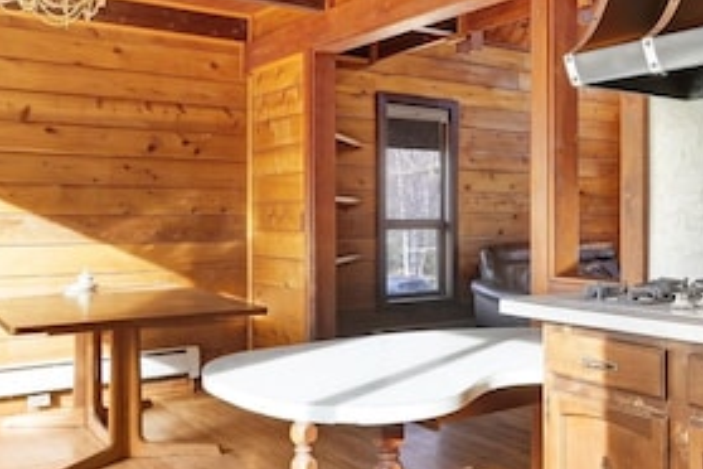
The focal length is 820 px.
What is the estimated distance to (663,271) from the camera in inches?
108

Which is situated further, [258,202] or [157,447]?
[258,202]

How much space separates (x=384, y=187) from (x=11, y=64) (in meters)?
2.50

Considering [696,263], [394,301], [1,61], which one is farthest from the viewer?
[394,301]

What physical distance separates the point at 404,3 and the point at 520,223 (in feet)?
9.61

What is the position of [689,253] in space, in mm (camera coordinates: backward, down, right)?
(-2658, 66, 1153)

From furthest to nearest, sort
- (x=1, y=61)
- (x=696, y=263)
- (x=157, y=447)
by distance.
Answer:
(x=1, y=61), (x=157, y=447), (x=696, y=263)

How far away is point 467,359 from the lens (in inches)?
101

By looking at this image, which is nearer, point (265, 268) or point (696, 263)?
point (696, 263)

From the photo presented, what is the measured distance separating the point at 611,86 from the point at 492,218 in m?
4.09

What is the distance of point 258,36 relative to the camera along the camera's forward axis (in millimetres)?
5720

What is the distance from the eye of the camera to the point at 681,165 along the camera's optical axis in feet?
8.77

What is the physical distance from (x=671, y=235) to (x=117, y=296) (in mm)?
3030

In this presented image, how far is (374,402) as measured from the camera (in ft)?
6.72

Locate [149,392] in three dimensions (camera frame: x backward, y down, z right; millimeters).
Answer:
(-5571, 1007, -1258)

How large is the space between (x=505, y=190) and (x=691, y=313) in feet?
15.2

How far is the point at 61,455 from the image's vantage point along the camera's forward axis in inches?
168

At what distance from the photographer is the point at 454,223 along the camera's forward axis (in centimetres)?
637

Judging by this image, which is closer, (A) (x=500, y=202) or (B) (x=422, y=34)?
(B) (x=422, y=34)

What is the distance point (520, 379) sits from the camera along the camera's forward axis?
2315mm

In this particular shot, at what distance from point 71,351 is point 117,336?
57.4 inches

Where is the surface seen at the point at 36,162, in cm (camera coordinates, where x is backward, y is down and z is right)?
(-527, -44, -185)

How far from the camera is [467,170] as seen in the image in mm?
6439
